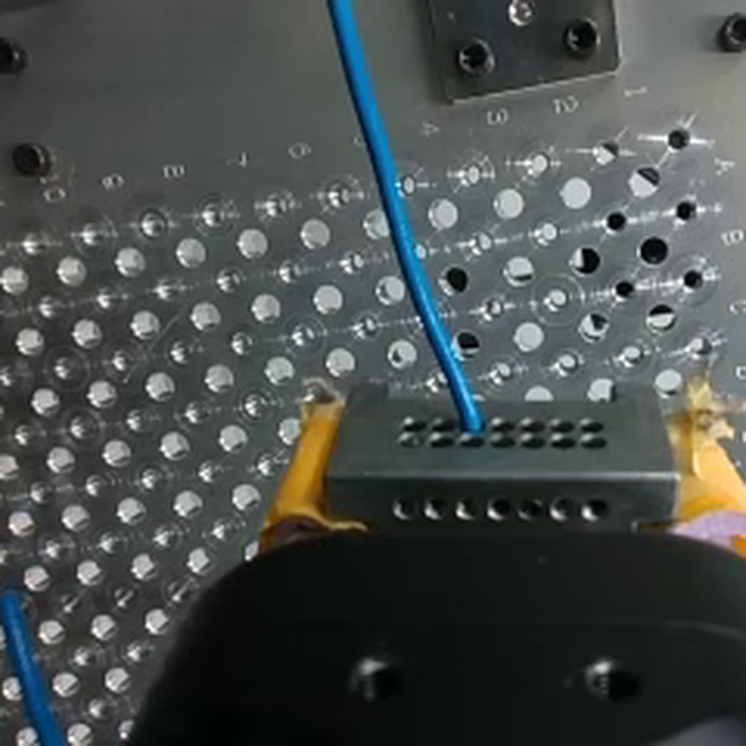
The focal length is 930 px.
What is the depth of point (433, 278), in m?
0.284
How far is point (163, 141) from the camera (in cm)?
28.4
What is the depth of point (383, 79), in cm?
27.3
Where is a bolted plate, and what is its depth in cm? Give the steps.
Position in the image: (520, 60)
Edge pixels: (430, 51), (617, 51)
Apparent span = 617 - 430 = 187 px
Actual span ≈ 5.3 cm
Depth = focal length × actual span / apparent span = 930 × 5.3 / 187 = 26.4 cm
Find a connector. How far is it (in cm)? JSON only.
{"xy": [492, 467], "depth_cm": 11.1}
